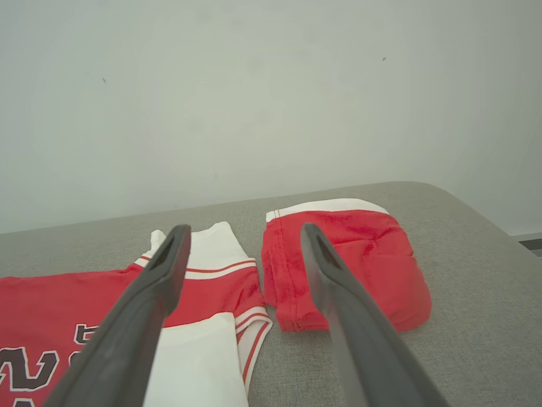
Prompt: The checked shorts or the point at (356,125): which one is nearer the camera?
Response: Checked shorts not visible

Prompt: How far are the point at (507,360) and the jersey @ (35,317) from each other in centimetres? No need to be exact. Write numbers in words.
Response: Forty-seven centimetres

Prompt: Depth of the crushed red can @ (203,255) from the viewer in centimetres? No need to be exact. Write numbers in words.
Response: Crushed red can not found

Prompt: Would you say the shorts sits under 10 centimetres away from the camera?
Response: No

